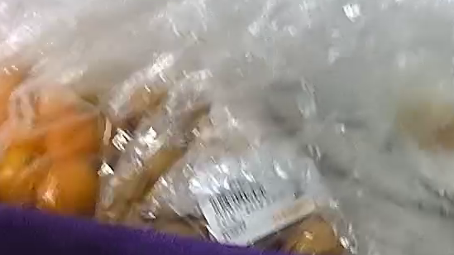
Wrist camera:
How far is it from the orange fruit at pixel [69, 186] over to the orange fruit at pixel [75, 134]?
Around 3.3 centimeters.

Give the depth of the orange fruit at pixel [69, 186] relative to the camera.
Around 24.7 centimeters.

